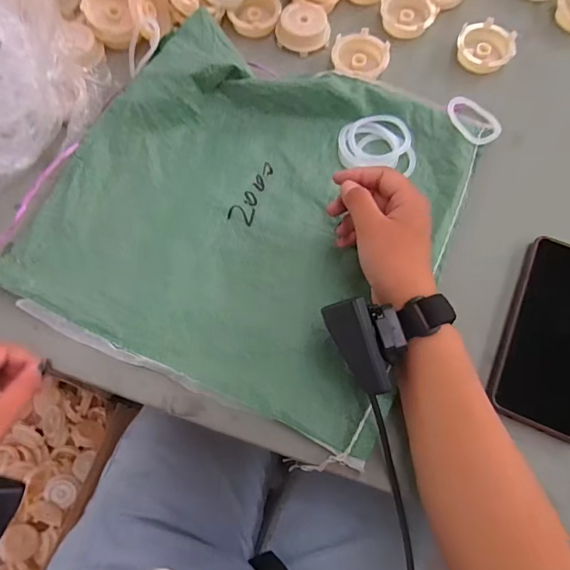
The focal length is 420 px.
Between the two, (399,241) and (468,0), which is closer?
(399,241)

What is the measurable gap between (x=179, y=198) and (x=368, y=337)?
223 mm

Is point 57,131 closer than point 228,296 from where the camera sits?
No

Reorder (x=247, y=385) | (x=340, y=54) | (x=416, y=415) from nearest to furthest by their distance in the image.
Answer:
(x=416, y=415), (x=247, y=385), (x=340, y=54)

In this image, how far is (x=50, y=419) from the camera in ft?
2.40

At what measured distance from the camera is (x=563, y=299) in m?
0.36

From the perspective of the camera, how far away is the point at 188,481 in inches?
15.65

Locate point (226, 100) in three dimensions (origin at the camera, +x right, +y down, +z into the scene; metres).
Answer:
(-0.059, -0.182, 0.437)

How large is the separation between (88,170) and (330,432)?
318mm

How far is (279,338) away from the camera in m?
0.34

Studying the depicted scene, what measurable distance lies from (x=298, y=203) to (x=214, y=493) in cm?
29.9

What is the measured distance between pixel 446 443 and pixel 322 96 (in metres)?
0.33

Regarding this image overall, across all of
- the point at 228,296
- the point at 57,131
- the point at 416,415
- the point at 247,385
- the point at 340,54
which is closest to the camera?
the point at 416,415

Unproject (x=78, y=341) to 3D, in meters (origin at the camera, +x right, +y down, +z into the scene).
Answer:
(-0.172, 0.048, 0.337)

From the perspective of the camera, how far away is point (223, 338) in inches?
13.37

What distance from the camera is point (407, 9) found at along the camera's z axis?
1.598 feet

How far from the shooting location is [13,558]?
0.65 m

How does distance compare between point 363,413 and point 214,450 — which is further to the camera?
point 214,450

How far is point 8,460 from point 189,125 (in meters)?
0.67

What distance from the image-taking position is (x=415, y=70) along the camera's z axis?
1.543ft

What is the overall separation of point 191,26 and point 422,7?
0.25m

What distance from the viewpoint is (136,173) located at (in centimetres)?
40.2

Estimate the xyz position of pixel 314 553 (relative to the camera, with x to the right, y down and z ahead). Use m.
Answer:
(0.028, 0.265, 0.388)
